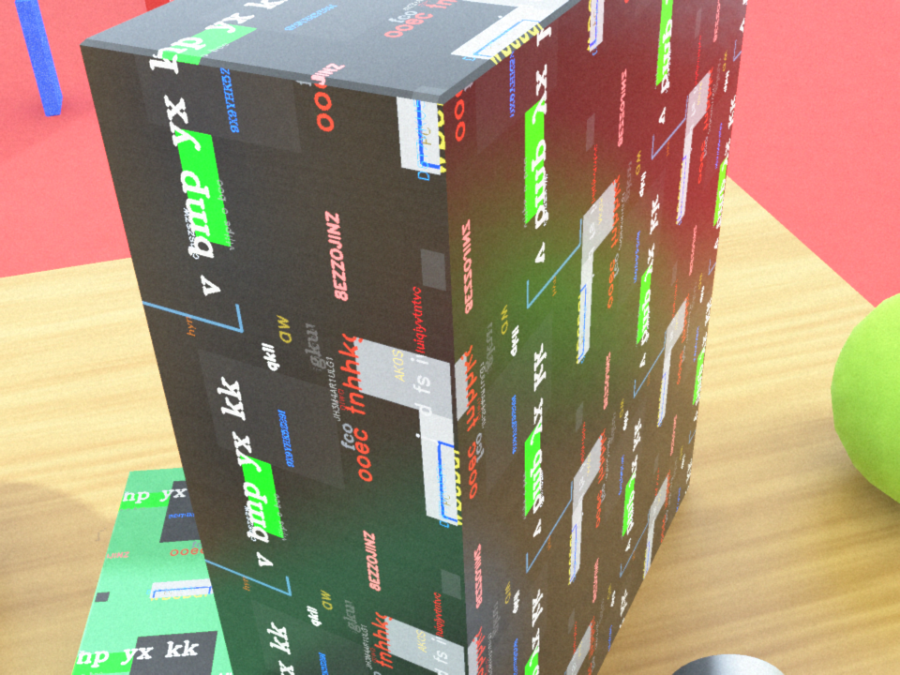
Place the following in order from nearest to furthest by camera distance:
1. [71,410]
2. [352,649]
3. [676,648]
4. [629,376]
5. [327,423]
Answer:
[327,423], [352,649], [629,376], [676,648], [71,410]

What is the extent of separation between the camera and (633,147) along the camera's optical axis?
0.211 metres

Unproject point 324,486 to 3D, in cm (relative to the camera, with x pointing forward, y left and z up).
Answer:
(18.8, 2.2, -2.7)

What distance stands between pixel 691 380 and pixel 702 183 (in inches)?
2.89

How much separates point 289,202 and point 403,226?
0.020 metres

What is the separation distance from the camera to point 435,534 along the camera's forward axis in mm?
180

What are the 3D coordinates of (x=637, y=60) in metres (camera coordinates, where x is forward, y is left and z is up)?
(0.200, -0.036, 0.053)

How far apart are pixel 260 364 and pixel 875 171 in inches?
85.48

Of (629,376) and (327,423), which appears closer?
(327,423)

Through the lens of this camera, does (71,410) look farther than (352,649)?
Yes

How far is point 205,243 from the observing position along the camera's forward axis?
0.553ft

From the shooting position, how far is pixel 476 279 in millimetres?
156

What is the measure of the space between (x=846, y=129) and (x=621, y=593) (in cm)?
221.9

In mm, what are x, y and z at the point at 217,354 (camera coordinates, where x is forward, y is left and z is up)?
(182, 41, -3)

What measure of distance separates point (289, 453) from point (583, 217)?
0.226 feet

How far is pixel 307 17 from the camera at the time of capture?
16.3 centimetres

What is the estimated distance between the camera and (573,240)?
191 mm

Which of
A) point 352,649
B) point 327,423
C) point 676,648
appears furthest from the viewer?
point 676,648

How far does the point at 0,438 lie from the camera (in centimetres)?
40.3

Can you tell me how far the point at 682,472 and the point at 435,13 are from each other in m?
0.223

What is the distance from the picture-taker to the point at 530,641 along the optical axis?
23.0 cm

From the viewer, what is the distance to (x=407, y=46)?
15.0 cm
